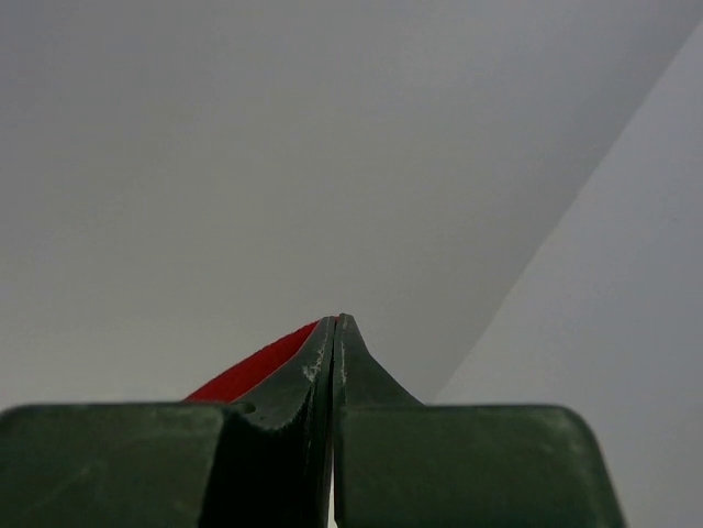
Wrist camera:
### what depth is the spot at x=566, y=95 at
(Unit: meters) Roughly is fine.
The camera is 0.43 m from the spot at x=566, y=95.

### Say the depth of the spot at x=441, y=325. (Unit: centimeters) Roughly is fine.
59 cm.

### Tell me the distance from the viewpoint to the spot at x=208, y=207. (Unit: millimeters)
The camera is 440 mm from the spot at x=208, y=207.

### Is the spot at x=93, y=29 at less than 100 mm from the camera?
nope

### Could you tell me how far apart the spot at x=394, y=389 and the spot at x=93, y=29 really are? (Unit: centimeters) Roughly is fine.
About 39 cm.

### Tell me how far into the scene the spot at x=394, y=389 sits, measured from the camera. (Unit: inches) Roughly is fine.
The camera is 3 in from the spot at x=394, y=389.

